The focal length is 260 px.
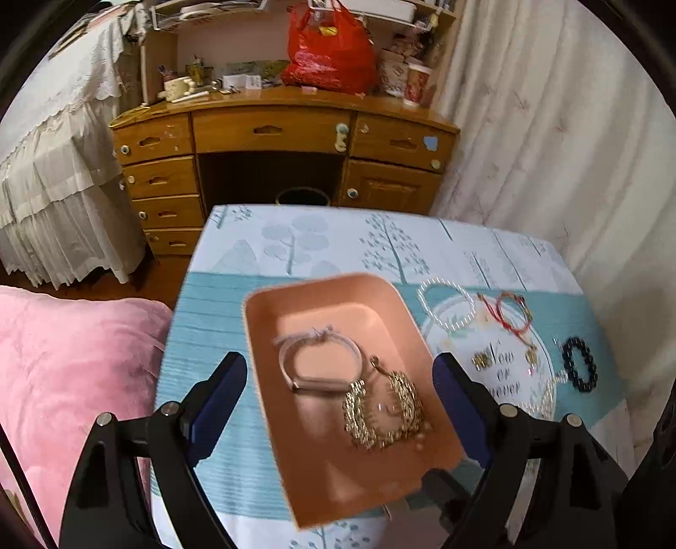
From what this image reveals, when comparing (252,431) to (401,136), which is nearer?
(252,431)

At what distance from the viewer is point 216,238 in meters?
0.295

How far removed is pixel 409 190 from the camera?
0.842 meters

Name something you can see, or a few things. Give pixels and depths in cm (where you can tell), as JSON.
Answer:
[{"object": "pale band bracelet", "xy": [319, 360]}, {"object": "chunky gold chain", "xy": [382, 412]}, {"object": "pink tray", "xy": [295, 455], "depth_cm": 16.0}, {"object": "tablecloth", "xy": [211, 330], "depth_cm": 22.1}]

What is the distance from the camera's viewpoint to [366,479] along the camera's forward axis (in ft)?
0.511

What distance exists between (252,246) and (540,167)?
2.036 ft

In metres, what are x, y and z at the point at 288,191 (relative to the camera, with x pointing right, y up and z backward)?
(-0.221, 0.441, -1.140)

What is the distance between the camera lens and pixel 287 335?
21.6 cm

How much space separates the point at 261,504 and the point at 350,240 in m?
0.296

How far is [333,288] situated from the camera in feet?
0.750

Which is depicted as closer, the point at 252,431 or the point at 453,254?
the point at 252,431

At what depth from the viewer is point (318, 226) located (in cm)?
33.0

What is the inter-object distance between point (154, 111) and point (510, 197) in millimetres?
1050

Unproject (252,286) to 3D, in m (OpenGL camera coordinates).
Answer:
(-0.087, -0.001, -0.258)

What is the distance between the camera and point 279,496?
0.467ft

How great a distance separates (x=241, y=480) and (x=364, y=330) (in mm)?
172

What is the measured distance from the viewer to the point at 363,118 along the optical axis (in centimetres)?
64.0
